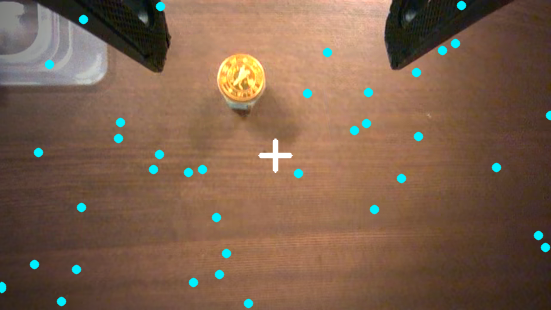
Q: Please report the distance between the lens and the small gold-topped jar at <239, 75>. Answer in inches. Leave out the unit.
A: 9.1
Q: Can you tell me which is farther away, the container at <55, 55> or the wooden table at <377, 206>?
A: wooden table
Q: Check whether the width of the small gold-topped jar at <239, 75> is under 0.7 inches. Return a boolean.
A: false
